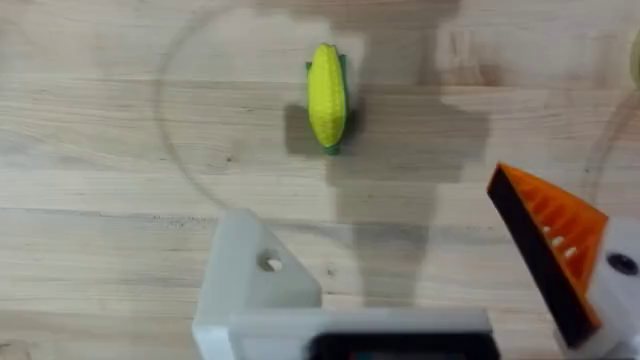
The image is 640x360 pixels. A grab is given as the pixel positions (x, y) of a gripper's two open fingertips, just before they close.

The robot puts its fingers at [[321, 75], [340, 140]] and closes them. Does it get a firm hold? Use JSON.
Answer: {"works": false, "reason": "too_narrow"}

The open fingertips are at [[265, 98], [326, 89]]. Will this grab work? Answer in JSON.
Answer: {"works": false, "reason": "finger_hits_object"}

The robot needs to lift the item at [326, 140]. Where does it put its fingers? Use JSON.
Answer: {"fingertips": [[297, 105], [359, 97]]}

